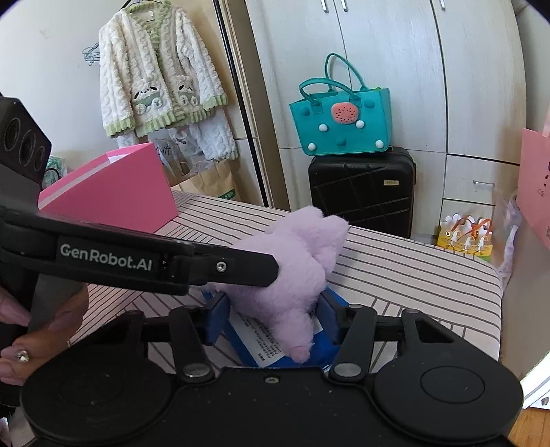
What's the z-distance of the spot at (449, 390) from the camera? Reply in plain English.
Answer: The spot at (449, 390) appears at a camera distance of 39mm.
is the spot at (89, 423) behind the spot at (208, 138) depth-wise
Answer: no
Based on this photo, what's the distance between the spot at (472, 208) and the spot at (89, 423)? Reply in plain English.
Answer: The distance separating the spot at (472, 208) and the spot at (89, 423) is roughly 1147mm.
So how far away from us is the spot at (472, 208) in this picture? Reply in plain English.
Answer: In camera coordinates, the spot at (472, 208) has a depth of 790mm.
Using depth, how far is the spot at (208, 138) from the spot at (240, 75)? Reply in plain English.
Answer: A straight line from the spot at (208, 138) to the spot at (240, 75) would be 359mm long.
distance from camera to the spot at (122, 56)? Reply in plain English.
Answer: The scene depth at the spot at (122, 56) is 692mm.
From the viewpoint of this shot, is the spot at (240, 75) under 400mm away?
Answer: no
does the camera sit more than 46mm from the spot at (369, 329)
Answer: yes
